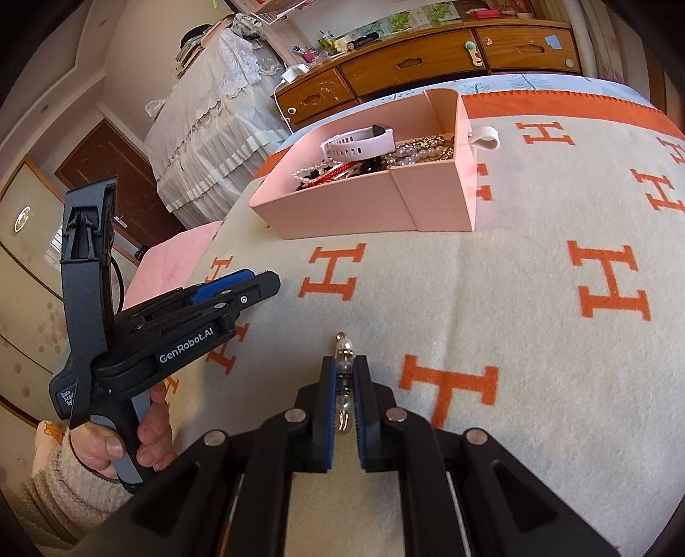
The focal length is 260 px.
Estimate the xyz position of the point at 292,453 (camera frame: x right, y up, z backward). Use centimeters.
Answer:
(-1.5, -4.8, -6.8)

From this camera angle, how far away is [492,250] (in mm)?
123

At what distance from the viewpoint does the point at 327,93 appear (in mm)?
782

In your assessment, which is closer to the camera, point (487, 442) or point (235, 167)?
point (487, 442)

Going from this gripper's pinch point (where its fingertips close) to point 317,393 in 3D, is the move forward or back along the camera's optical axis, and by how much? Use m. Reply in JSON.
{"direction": "back", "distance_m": 0.037}

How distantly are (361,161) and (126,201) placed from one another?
332.4 cm

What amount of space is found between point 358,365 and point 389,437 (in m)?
0.041

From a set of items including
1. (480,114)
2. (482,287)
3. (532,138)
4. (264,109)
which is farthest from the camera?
(264,109)

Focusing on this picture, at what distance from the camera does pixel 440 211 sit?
133 mm

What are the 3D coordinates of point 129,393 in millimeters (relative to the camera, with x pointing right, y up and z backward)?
(-101, -46, -86)

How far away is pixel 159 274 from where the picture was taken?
0.942 m

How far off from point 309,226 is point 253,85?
1210mm

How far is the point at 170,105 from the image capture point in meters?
1.087

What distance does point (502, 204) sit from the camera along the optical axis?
13.2cm

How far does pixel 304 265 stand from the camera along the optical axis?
0.644 ft

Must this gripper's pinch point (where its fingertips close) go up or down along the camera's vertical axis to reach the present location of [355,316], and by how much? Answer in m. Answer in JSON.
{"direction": "up", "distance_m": 0.024}

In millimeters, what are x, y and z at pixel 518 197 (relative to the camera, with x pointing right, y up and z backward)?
(109, 61, -128)

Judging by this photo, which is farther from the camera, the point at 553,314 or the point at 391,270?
the point at 391,270

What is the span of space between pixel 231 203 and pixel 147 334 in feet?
5.173

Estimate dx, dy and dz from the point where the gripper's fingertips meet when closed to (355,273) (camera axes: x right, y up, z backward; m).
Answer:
(0.006, 0.051, -0.036)

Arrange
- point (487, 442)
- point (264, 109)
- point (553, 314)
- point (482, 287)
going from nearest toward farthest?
point (487, 442), point (553, 314), point (482, 287), point (264, 109)

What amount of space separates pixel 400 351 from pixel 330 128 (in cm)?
23.6

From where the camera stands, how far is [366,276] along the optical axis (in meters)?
0.160

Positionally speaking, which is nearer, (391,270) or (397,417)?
(397,417)

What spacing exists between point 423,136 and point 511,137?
8.6 centimetres

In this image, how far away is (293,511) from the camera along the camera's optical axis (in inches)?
4.01

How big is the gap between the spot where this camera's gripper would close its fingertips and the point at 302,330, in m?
0.047
